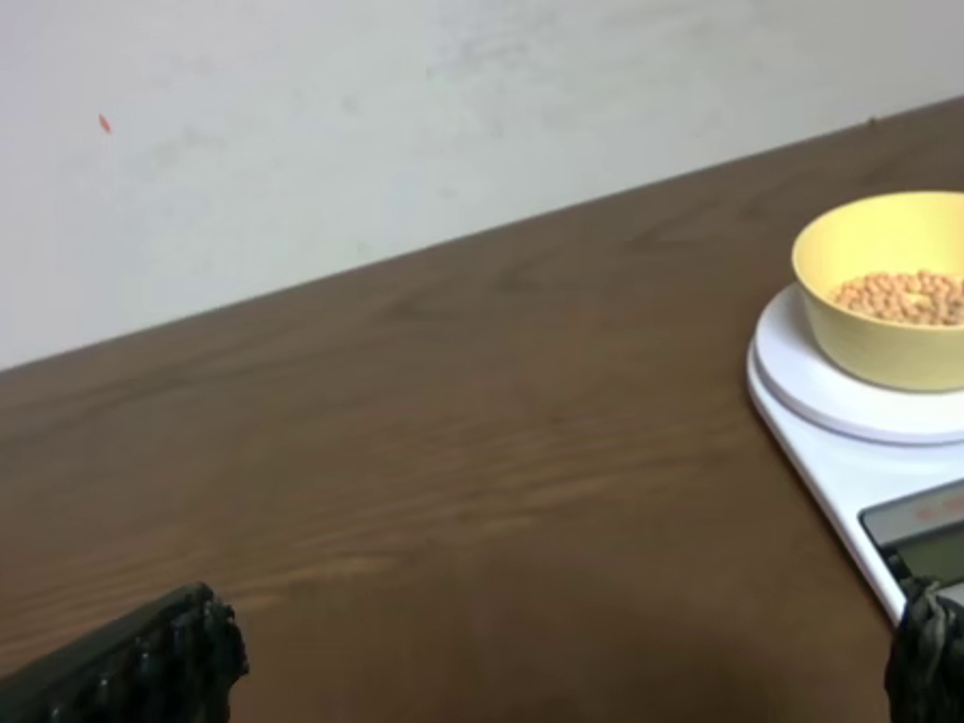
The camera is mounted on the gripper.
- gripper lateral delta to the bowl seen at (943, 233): Right 0.192 m.
